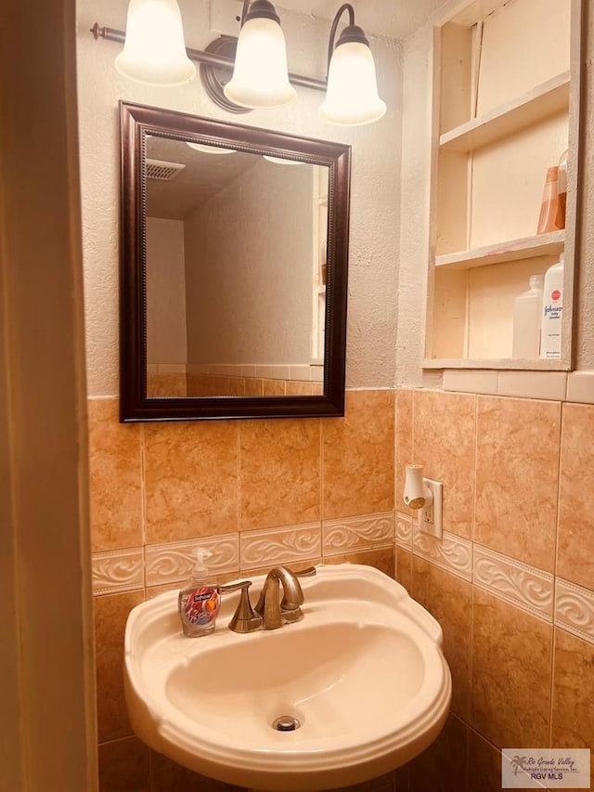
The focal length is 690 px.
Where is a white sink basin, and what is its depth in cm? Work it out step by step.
Pixel: (297, 676)
Edge pixels: (127, 698), (447, 673)
Size in the image = √((447 - 127)² + (698 - 673)²) = 321 px
Physical size ≈ 57.6 cm
Distance = focal length · physical size / size in the image = 690 · 57.6 / 321 = 123.8 cm
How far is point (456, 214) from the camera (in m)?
1.436
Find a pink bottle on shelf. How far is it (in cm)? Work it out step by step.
Pixel: (549, 202)
Edge pixels: (545, 233), (554, 165)
Size in the image = √((554 - 545)² + (233 - 165)²) = 69 px
Physical size ≈ 11.7 cm
Distance = focal length · physical size / size in the image = 690 · 11.7 / 69 = 117.0 cm
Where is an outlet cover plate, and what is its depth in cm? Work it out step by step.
Pixel: (432, 511)
Edge pixels: (432, 536), (434, 481)
Size in the image = √((434 - 432)² + (536 - 481)²) = 55 px
Physical size ≈ 11.3 cm
Distance = focal length · physical size / size in the image = 690 · 11.3 / 55 = 141.8 cm
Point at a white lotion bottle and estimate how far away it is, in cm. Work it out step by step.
Pixel: (552, 312)
Edge pixels: (548, 359), (561, 253)
Size in the image = √((561 - 548)² + (359 - 253)²) = 107 px
Physical size ≈ 18.1 cm
Distance = focal length · physical size / size in the image = 690 · 18.1 / 107 = 116.7 cm
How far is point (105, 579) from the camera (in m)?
1.283
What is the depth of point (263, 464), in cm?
140.5
